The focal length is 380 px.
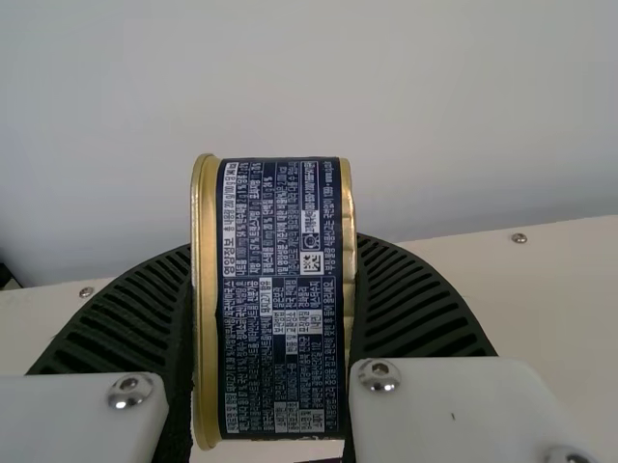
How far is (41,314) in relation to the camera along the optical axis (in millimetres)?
343

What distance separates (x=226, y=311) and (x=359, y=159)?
0.304 m

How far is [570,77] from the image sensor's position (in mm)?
331

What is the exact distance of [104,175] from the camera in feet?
1.253

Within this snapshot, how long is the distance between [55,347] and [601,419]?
29.5 centimetres

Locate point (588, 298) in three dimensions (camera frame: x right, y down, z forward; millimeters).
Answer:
(221, 58, 295)

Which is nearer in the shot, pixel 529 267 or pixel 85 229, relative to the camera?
pixel 529 267

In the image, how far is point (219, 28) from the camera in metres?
0.304

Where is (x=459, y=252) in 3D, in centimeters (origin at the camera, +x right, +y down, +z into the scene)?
(13.9, 2.5, 34.9)

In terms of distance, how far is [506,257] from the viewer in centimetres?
33.8

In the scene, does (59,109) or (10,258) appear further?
(10,258)

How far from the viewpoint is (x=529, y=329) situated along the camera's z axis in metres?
0.282

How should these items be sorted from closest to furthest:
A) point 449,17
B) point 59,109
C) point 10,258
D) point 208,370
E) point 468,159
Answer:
point 208,370
point 449,17
point 59,109
point 468,159
point 10,258

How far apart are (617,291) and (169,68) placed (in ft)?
1.346

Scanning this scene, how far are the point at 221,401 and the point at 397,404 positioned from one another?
0.058 m

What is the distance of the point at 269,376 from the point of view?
3.96 inches

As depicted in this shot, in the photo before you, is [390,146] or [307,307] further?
[390,146]

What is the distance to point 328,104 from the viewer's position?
34.6cm

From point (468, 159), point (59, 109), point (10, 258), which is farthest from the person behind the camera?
point (10, 258)

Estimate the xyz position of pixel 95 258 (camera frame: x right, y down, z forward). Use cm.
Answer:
(-25.4, 4.0, 44.4)

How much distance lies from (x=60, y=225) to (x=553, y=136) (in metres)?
0.529

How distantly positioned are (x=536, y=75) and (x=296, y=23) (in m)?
0.216

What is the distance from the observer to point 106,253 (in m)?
0.441
